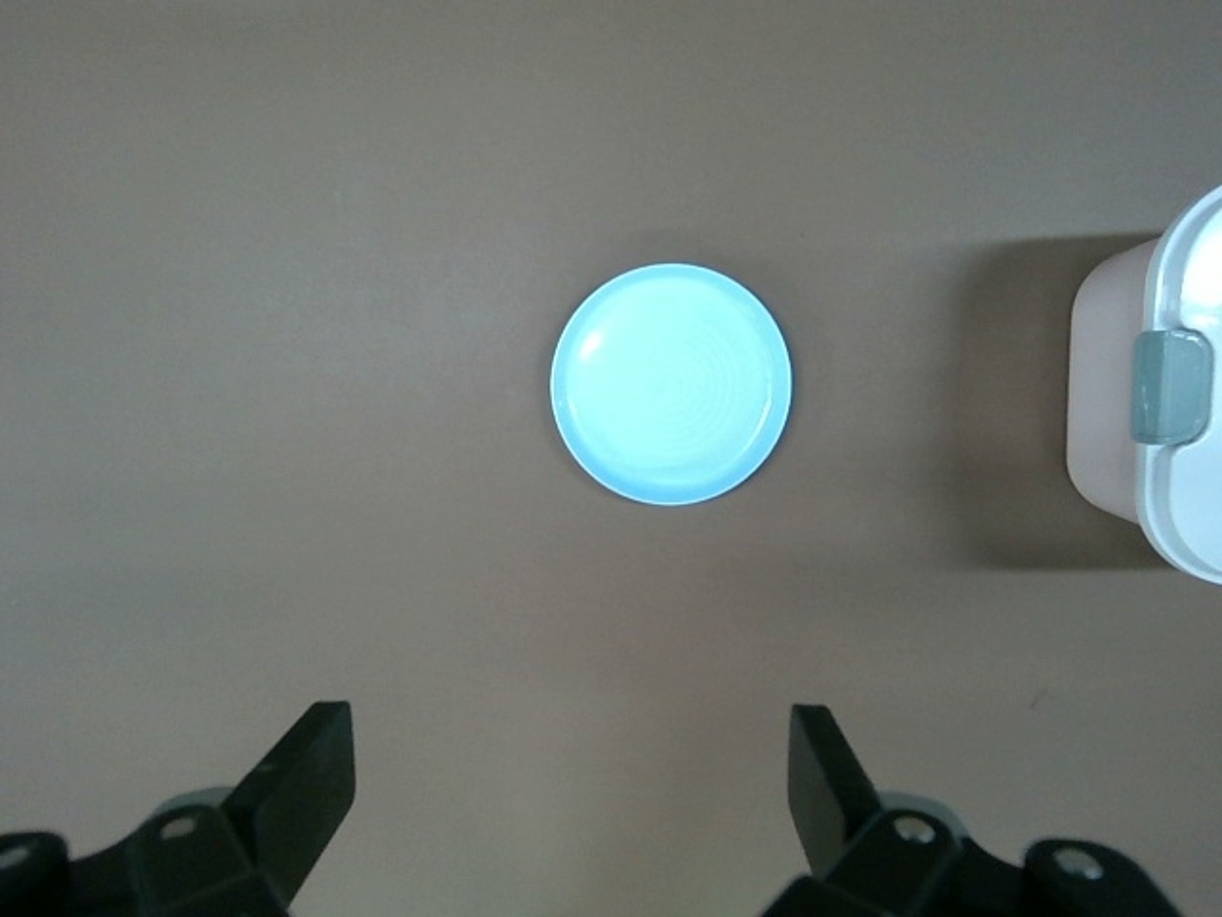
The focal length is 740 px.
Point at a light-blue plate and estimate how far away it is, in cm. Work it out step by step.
Position in the image: (673, 384)
Edge pixels: (550, 384), (791, 384)
Apparent span = 791 - 550 = 241 px
Physical span: about 18.6 cm
Distance = focal length * physical span / apparent span = 740 * 18.6 / 241 = 57.1 cm
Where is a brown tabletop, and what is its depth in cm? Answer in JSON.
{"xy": [285, 289], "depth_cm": 60.0}
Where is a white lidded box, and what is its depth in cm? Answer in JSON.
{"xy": [1169, 411], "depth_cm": 41.7}
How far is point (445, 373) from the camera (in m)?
0.601
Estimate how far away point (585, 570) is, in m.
0.613
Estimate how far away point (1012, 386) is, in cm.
57.4
